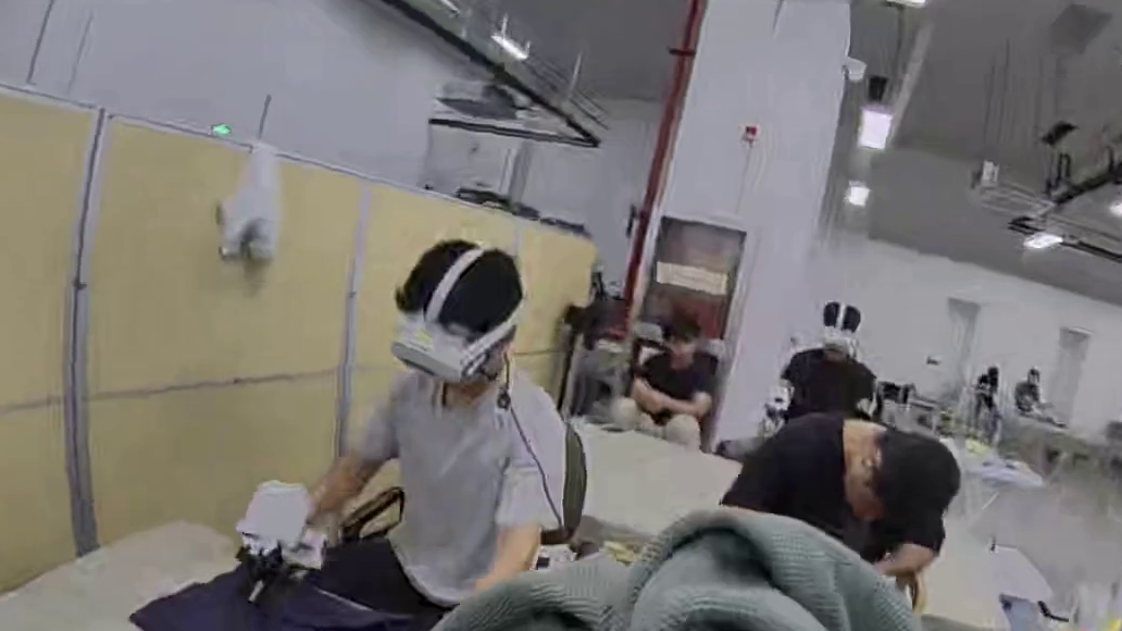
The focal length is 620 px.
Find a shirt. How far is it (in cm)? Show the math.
Position in the image: (477, 477)
Edge pixels: (405, 498), (564, 429)
Apparent size = √((564 - 405)² + (498 - 429)²) = 173 px
Real size ≈ 39.0 cm
Distance = focal length · real size / apparent size = 620 · 39.0 / 173 = 139.8 cm
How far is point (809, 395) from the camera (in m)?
3.019
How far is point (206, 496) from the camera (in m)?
1.489
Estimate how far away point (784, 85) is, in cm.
385.4
